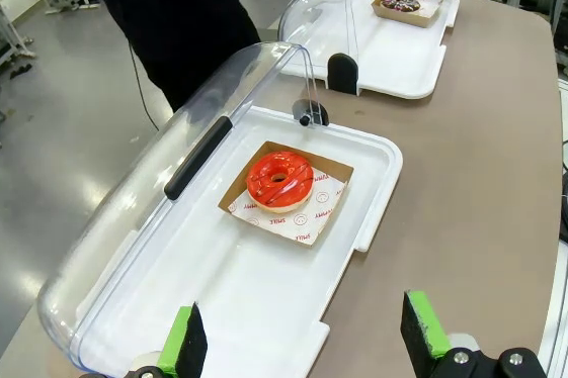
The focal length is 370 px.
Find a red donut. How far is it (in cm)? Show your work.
Position in the image: (280, 179)
Edge pixels: (256, 203), (305, 160)
Apparent size = √((305 - 256)² + (203 - 160)²) = 65 px
Real size ≈ 9.1 cm
Depth = focal length · real size / apparent size = 370 · 9.1 / 65 = 51.8 cm
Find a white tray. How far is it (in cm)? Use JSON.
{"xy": [263, 288], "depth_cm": 43.9}
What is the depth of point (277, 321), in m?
0.413
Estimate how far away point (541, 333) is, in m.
0.354
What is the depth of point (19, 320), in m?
1.444
